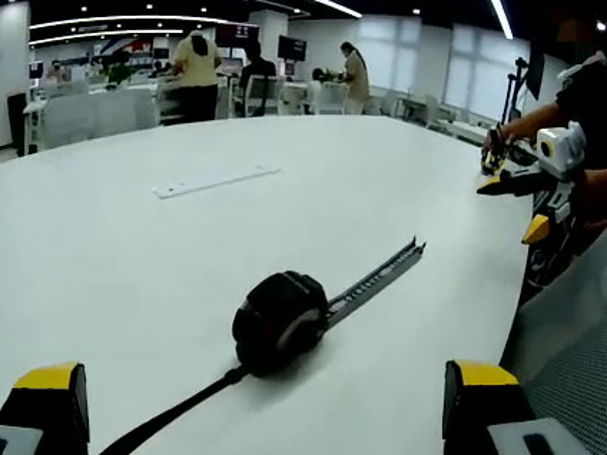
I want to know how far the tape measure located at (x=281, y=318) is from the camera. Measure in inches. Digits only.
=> 8.8
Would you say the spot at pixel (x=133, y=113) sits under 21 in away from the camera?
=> nope
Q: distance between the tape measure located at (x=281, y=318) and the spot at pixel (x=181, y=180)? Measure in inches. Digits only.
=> 18.6
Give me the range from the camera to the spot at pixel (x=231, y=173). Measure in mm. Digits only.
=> 658
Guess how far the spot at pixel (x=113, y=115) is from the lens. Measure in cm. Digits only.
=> 97.4
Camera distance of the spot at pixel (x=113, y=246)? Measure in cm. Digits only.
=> 37.5
